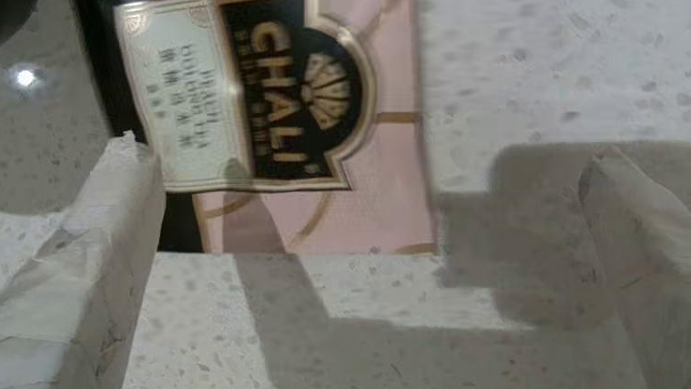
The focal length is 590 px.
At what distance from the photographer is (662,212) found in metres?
0.102

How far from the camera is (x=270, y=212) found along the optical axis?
158mm

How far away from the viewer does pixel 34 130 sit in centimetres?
17.5

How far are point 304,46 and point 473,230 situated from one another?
0.062 m

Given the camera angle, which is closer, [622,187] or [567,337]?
[622,187]

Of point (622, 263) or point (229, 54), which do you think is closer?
point (622, 263)

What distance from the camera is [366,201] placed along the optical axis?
150mm

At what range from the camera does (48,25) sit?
0.163 meters

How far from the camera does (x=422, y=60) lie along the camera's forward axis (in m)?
0.141

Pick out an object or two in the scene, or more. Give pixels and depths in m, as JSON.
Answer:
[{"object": "sachet", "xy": [287, 89], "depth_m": 0.144}]

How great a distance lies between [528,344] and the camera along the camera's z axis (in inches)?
6.18

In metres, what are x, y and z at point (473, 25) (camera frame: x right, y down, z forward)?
(0.029, -0.038, 0.136)

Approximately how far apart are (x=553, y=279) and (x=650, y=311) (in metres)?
0.052

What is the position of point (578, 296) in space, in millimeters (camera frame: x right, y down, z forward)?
(58, 26, 149)

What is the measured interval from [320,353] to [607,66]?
108mm

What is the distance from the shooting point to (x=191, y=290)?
17.8cm
